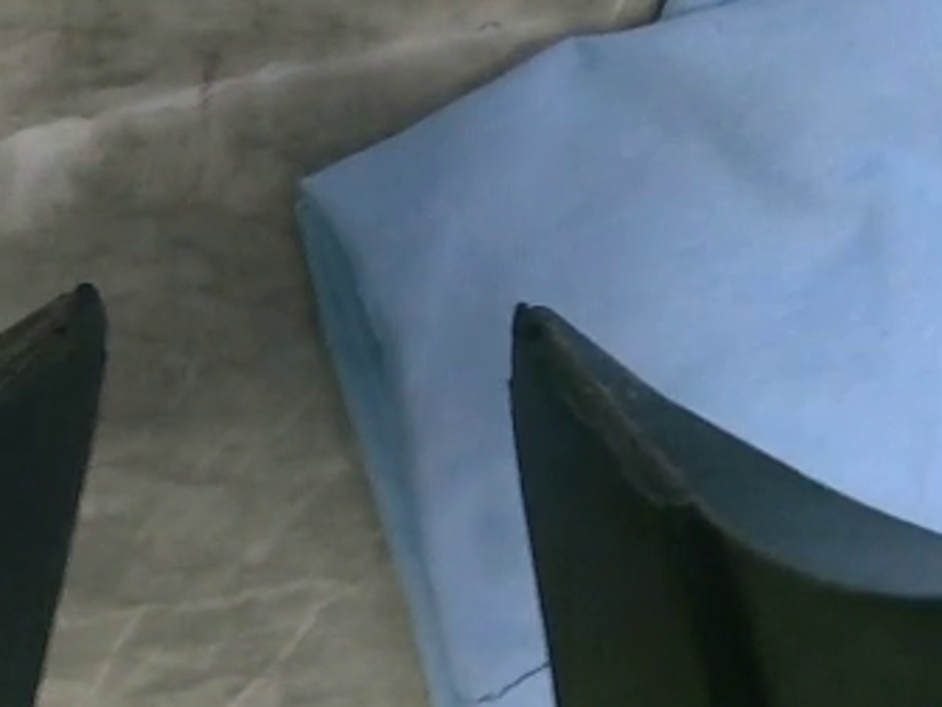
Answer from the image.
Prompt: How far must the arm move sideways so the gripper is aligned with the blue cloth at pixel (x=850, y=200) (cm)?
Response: 8.7 cm right

